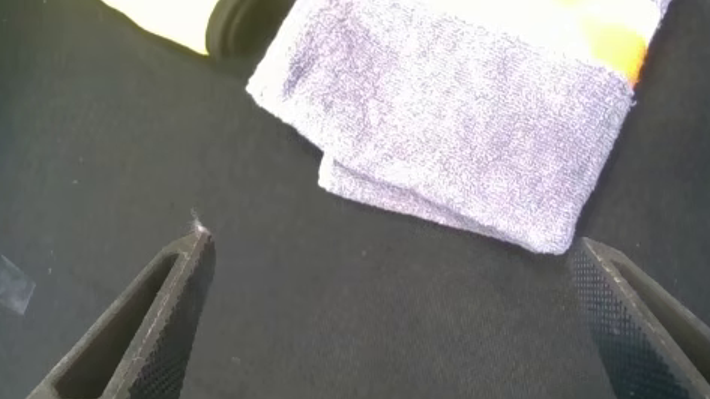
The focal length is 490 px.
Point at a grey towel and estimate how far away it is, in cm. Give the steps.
Pixel: (461, 120)
Endpoints: (266, 57), (598, 176)
Size in the image = √((598 − 266)² + (176 − 57)²) = 353 px
Physical size ≈ 16.7 cm
Distance = focal length × physical size / size in the image = 490 × 16.7 / 353 = 23.2 cm
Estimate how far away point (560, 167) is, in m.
0.229
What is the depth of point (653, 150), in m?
0.267
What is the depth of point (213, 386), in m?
0.302
